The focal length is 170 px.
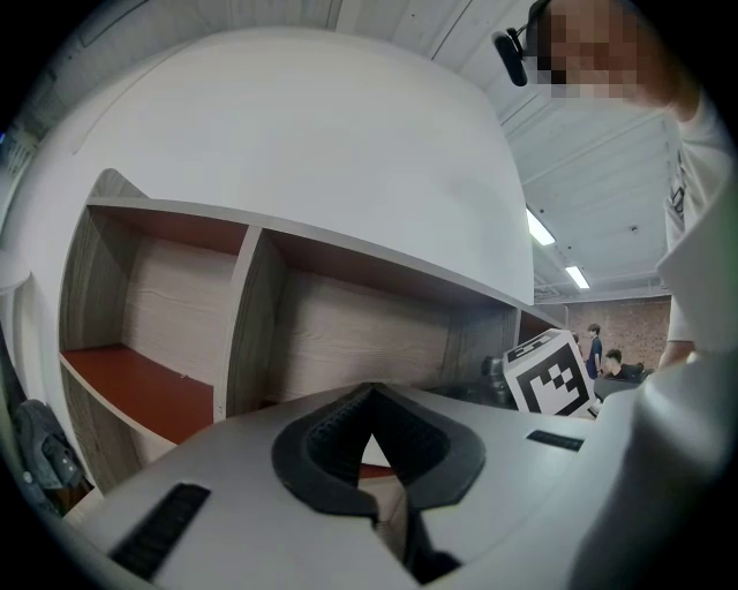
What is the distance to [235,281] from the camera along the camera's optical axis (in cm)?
10.7

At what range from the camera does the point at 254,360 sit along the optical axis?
6.30 inches

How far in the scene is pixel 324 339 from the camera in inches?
9.85

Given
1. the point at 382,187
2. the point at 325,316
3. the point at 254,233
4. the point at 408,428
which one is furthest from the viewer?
the point at 382,187

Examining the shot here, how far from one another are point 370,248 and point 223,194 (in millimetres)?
299

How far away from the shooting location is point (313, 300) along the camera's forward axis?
0.818 ft

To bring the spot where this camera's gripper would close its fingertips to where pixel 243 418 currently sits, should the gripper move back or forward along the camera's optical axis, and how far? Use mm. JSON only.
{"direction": "back", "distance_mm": 54}

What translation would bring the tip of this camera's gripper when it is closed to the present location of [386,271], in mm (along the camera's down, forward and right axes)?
(-79, 62, 10)

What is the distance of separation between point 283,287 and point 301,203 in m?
0.145

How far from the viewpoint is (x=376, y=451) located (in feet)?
0.848

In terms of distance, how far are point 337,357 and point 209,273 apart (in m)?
0.232

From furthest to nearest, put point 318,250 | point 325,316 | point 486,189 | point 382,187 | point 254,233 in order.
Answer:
point 486,189
point 382,187
point 325,316
point 318,250
point 254,233

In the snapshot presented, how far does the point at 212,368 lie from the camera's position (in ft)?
0.644

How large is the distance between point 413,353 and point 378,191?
0.302 meters

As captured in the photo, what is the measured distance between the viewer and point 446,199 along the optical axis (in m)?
0.344

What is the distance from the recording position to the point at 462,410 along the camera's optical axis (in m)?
0.064

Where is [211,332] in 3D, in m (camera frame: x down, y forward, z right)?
(0.051, 0.201, -0.228)

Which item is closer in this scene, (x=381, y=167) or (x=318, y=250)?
(x=318, y=250)

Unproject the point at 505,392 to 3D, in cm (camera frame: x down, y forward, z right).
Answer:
(8.0, 11.3, 11.5)

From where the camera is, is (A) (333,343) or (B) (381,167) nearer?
(A) (333,343)

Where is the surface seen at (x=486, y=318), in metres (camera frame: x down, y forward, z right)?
(0.033, 0.239, 0.182)

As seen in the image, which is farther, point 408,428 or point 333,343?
point 333,343

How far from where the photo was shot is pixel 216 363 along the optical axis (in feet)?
0.652

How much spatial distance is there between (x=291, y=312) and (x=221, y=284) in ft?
0.372

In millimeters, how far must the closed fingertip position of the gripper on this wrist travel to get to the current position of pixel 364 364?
164

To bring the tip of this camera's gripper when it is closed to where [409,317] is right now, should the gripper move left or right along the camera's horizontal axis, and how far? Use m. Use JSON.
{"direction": "right", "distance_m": 0.062}

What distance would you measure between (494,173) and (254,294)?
713mm
